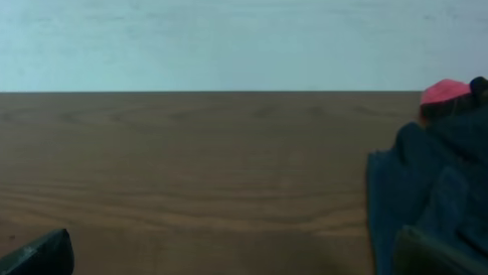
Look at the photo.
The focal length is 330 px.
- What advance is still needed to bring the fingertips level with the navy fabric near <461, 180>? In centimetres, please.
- Roughly 19.1 cm.
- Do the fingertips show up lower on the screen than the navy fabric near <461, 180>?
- Yes.
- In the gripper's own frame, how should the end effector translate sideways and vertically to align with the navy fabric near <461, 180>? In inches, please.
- It's 8.6 in right and 3.8 in down.
